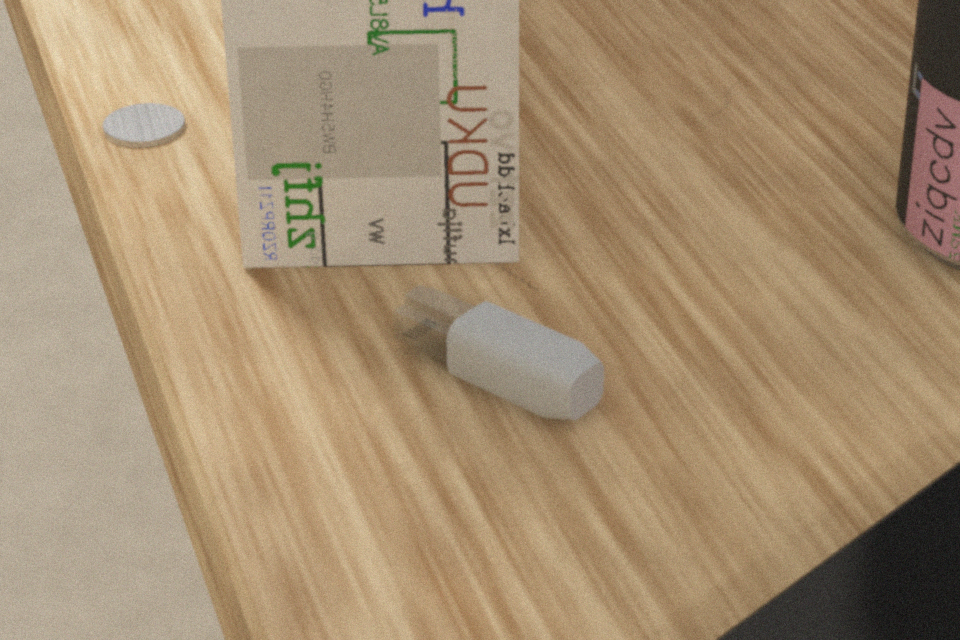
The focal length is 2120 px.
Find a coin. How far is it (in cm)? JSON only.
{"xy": [144, 125], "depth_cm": 51.2}
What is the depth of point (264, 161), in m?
0.45
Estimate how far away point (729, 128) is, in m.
0.51
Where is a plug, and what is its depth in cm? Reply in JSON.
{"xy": [503, 353], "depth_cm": 41.0}
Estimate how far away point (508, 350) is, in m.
0.41
